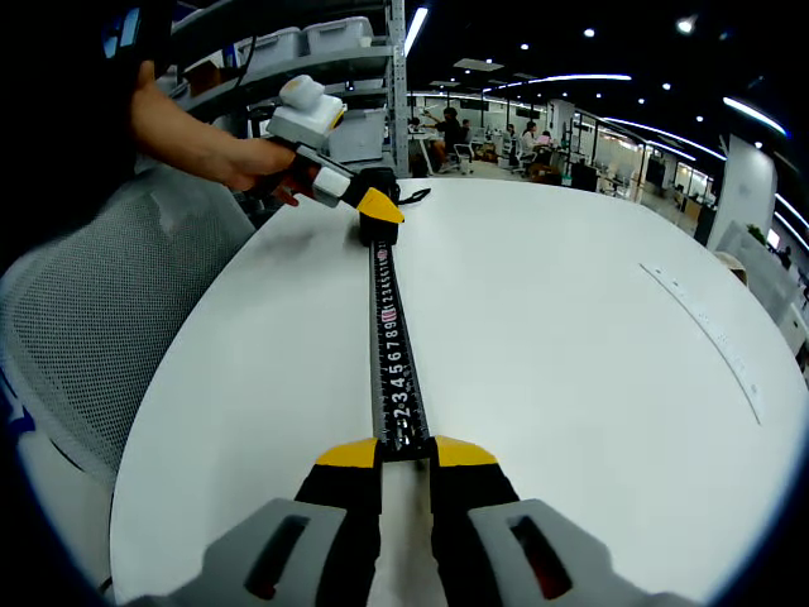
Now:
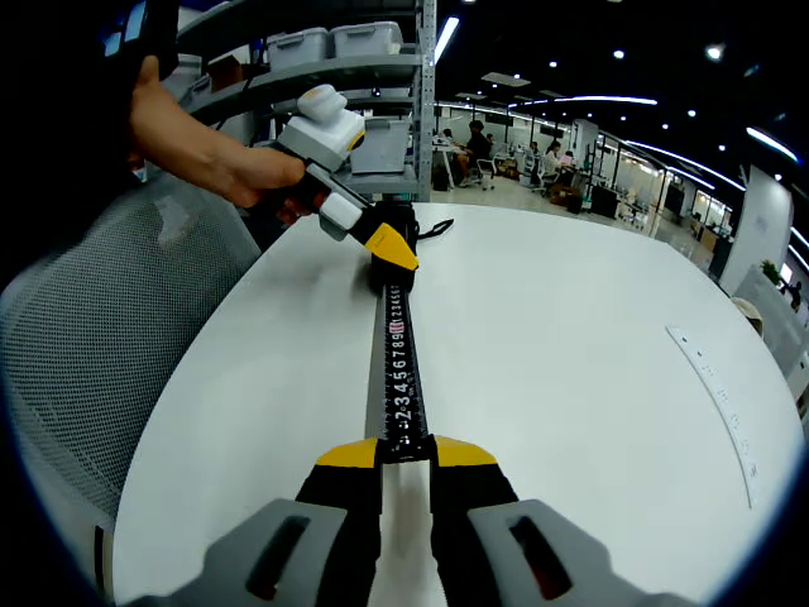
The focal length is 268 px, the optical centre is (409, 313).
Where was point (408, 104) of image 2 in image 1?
[382, 95]
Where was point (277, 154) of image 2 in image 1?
moved
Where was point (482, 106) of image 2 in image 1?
[456, 93]
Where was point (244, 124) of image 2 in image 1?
[224, 126]
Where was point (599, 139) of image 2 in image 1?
[576, 118]
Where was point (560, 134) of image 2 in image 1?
[536, 115]
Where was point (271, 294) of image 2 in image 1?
[268, 260]
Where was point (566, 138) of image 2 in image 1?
[543, 118]
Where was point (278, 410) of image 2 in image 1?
[282, 341]
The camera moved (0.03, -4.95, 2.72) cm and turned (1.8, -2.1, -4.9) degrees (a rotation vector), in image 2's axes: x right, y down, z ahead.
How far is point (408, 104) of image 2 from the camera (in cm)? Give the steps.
Match in image 1: (382, 95)
Lens distortion: too large to triangulate
Estimated depth: about 174.7 cm
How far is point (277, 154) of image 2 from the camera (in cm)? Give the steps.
Match in image 1: it moved, so can't triangulate
Estimated depth: about 19.9 cm
